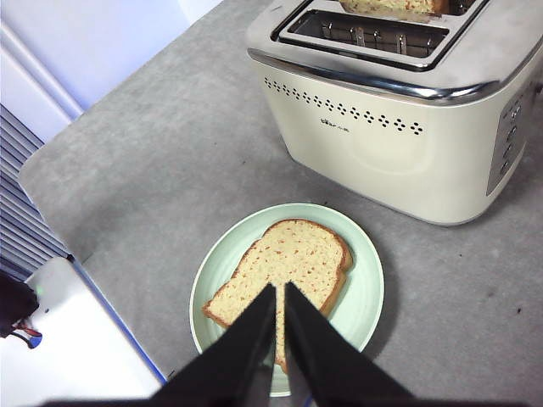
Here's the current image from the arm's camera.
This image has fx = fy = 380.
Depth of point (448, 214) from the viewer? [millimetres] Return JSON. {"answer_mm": 357}
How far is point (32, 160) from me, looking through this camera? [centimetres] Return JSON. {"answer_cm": 71.8}
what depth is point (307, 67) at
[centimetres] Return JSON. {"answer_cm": 31.9}
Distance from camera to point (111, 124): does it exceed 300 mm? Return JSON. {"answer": true}
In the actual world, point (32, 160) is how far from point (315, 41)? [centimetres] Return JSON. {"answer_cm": 62.8}
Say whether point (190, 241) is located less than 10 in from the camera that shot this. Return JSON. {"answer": false}
